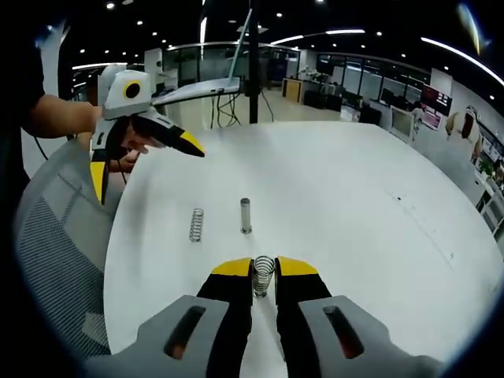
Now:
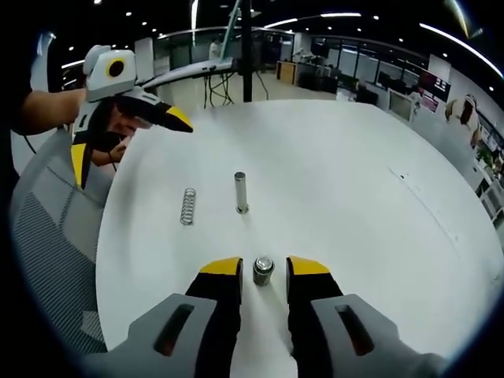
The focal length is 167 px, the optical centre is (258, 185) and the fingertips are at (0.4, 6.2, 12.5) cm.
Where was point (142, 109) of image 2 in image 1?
[157, 130]
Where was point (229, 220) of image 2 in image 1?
[234, 239]
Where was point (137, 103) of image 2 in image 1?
[152, 124]
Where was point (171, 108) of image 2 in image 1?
[184, 133]
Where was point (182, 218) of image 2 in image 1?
[190, 236]
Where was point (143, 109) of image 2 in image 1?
[157, 131]
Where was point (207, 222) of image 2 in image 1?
[213, 240]
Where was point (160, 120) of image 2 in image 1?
[173, 142]
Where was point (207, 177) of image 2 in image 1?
[214, 198]
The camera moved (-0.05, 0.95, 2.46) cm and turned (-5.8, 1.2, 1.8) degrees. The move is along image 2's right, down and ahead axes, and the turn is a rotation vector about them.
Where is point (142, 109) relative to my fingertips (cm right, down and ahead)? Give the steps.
Match in image 1: (157, 130)
Lens distortion: too large to triangulate
Depth ≈ 17.2 cm
Right of the camera ≈ -16.1 cm
Down from the camera ≈ -10.6 cm
From the fingertips = (right, down, depth) − fingertips = (-16.1, -10.6, 17.2) − (0.4, 6.2, 12.5) = (-16.5, -16.8, 4.7) cm
If I closed now, would that point be between the fingertips? no
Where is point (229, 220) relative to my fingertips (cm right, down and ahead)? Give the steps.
Match in image 1: (234, 239)
Lens distortion: small
With the camera's turn undone = (234, 239) rotated by (5.8, -1.2, -1.8) degrees = (233, 222)
Shift in x = 233 − 229 = 4 px, too small to triangulate
Depth ≈ 19.7 cm
Right of the camera ≈ -3.5 cm
Down from the camera ≈ 4.3 cm
From the fingertips = (right, down, depth) − fingertips = (-3.5, 4.3, 19.7) − (0.4, 6.2, 12.5) = (-3.9, -1.9, 7.2) cm
If I closed now, would that point be between the fingertips? no
